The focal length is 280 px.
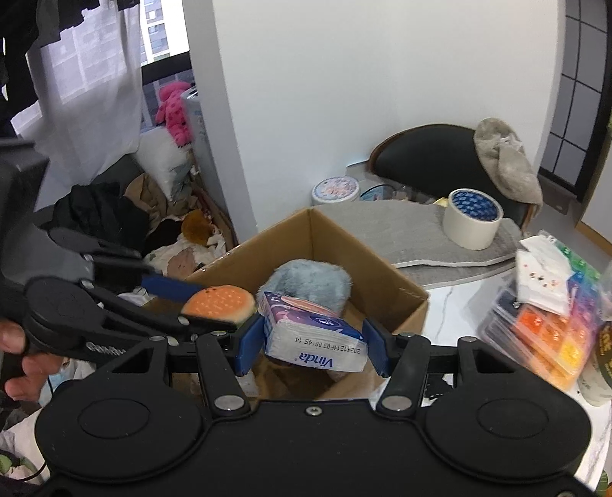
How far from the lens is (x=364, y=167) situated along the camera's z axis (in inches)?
34.29

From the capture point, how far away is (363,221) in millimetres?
411

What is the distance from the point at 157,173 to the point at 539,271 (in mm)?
1711

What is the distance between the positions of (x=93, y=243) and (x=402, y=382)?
0.223 m

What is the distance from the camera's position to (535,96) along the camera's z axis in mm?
487

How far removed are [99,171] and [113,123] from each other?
0.309 metres

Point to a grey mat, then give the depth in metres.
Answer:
(383, 233), 0.387 metres

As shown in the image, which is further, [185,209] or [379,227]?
[185,209]

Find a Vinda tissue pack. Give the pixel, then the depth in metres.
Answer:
(310,337), 0.121 metres

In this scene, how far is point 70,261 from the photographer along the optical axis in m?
0.134

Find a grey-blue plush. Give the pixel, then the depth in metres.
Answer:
(306, 279), 0.252 metres

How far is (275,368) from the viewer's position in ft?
0.884

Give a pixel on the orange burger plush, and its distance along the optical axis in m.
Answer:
[218,306], 0.194 m

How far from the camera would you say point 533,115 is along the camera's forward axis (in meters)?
0.522

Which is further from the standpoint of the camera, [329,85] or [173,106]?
[173,106]

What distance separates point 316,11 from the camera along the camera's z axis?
1.579 feet

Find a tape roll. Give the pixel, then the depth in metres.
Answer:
[474, 218], 0.345 metres

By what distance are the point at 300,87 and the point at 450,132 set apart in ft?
1.450

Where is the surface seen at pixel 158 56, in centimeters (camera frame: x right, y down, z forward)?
(-101.8, -129.1, 132.7)

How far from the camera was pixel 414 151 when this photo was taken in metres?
0.767

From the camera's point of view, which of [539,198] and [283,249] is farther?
[539,198]

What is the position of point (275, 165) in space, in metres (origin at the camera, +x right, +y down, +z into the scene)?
(-0.095, -0.218, 0.684)

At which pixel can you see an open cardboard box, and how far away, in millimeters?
(360, 248), 253 millimeters
